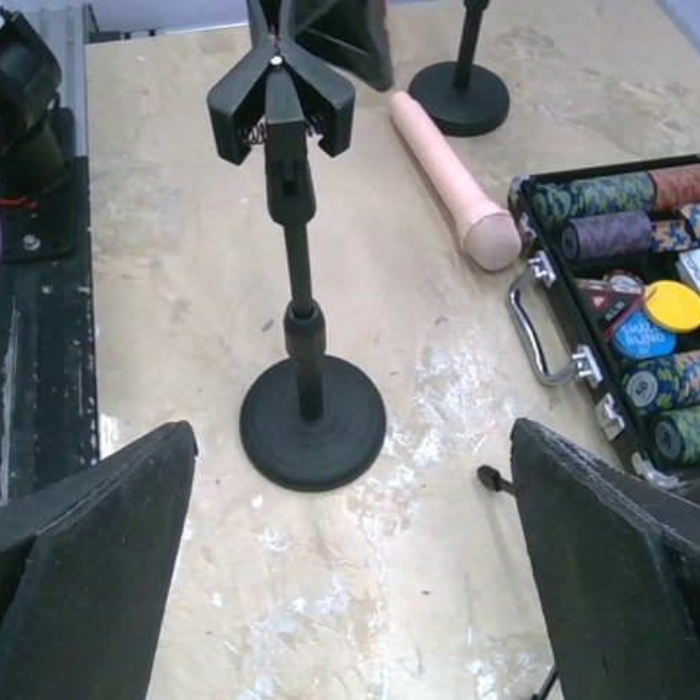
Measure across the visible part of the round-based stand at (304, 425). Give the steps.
Actual span ≈ 10.7 cm
Opposite edges: (241, 430), (385, 419)
Span in pixels = √((385 − 241)² + (430 − 419)²) = 144 px
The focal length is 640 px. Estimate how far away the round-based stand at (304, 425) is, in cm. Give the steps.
Distance = focal length × actual span ÷ span in pixels = 640 × 10.7 ÷ 144 = 47.6 cm
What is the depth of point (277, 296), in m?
0.544
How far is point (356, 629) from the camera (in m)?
0.408
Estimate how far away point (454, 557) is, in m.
0.433
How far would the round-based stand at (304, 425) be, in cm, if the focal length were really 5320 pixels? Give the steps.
Distance = focal length × actual span ÷ span in pixels = 5320 × 10.7 ÷ 144 = 395.3 cm
